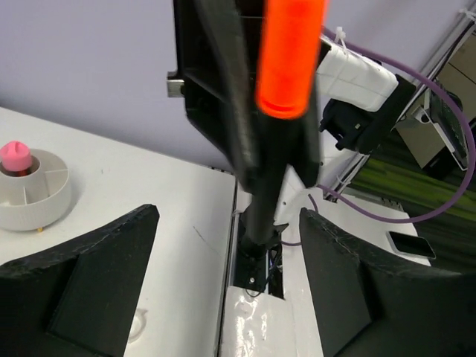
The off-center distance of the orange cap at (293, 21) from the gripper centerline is 2.0 centimeters to the right.
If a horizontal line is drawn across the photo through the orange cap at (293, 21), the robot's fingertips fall below it.
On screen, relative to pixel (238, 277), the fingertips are higher.
